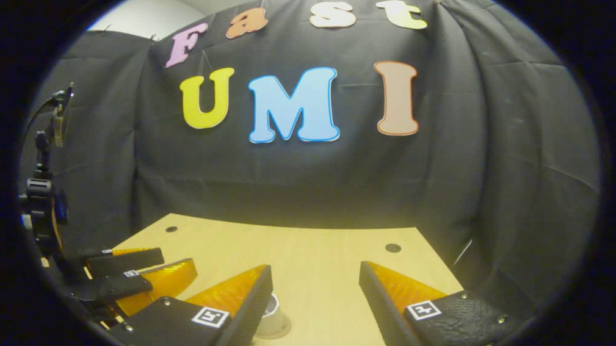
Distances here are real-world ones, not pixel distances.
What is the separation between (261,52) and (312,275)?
0.934m

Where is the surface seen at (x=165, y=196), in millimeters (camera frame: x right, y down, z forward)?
(-829, 143, 913)

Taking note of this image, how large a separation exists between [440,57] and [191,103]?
112.1 centimetres

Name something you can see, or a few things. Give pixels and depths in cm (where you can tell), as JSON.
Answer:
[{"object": "counter", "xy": [315, 252], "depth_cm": 56.9}, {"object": "cup", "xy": [273, 322]}]

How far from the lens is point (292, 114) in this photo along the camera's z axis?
2.254ft

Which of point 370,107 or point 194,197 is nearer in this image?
point 370,107

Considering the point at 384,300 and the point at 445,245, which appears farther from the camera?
the point at 445,245

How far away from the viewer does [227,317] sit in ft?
0.201

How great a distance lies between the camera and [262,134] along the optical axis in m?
0.744

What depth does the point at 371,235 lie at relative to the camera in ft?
2.110

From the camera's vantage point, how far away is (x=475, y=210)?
570 millimetres

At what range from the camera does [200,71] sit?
0.724 metres

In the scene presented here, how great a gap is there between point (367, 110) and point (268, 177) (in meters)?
0.471

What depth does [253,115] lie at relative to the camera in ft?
2.426

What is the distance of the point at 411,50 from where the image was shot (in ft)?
1.745

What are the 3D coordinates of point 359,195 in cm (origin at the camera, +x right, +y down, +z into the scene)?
(18.9, 9.2, 69.1)

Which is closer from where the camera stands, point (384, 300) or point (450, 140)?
point (384, 300)

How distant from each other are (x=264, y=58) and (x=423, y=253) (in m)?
1.000
